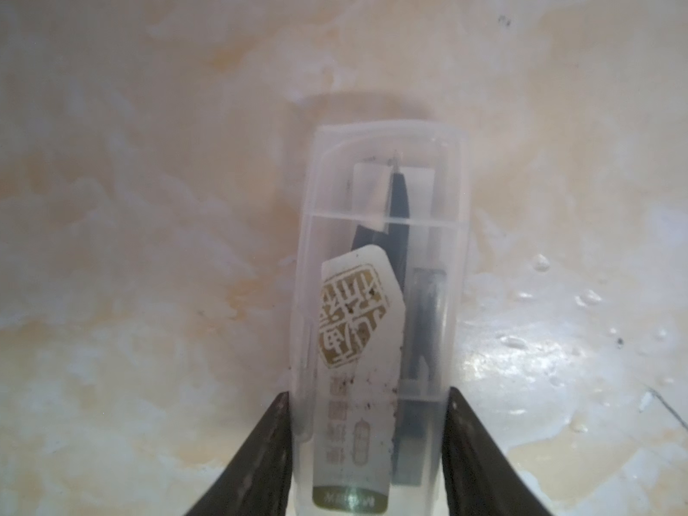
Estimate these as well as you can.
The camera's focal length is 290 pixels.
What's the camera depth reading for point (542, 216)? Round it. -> 8 cm
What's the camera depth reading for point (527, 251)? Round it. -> 9 cm
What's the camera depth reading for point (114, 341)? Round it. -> 11 cm
